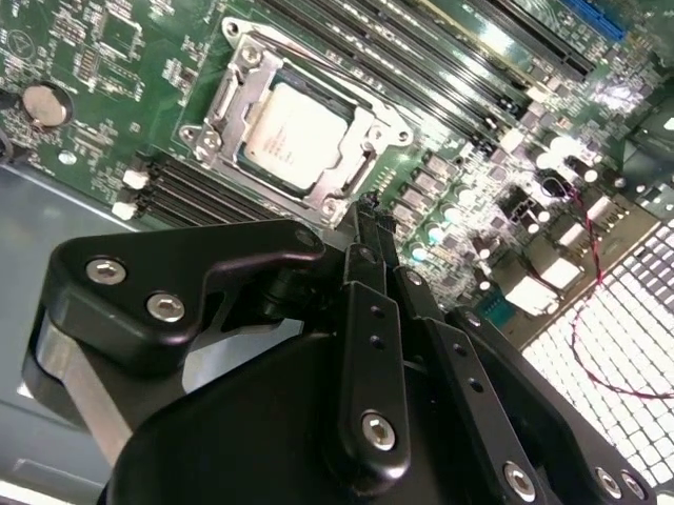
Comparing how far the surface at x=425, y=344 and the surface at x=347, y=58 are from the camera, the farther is the surface at x=347, y=58.
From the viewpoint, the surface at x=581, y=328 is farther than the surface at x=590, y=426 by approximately 11.1 centimeters.
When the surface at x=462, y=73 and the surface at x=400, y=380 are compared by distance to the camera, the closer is the surface at x=400, y=380.
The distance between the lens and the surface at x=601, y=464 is 8.2 centimeters.
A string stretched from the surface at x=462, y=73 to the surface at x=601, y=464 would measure 16.7 centimeters.
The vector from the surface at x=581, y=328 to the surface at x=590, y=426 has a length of 12.8 centimeters.
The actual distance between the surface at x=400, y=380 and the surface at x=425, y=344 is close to 2.3 centimeters.
